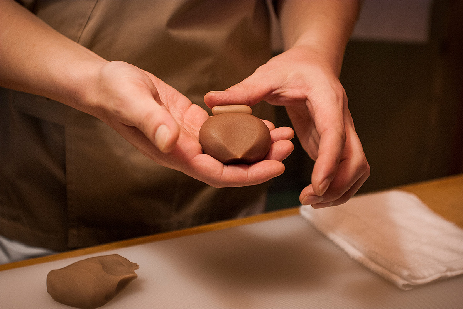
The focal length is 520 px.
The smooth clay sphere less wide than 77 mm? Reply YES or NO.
YES
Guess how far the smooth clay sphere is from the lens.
389 mm
